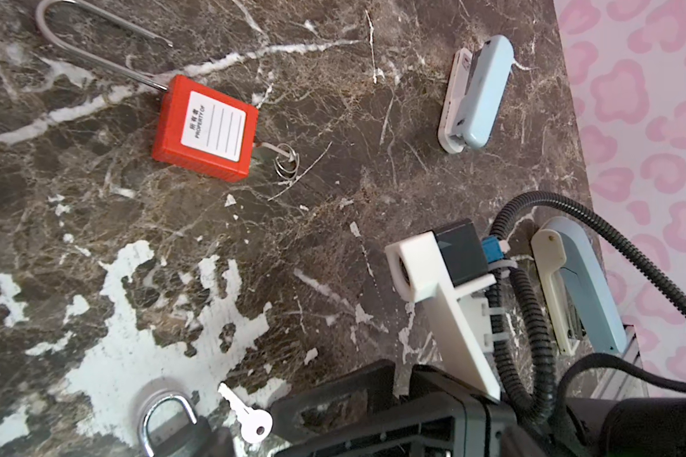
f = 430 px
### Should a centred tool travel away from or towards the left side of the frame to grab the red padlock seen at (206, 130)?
Towards

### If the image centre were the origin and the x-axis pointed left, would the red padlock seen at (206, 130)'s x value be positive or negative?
Positive

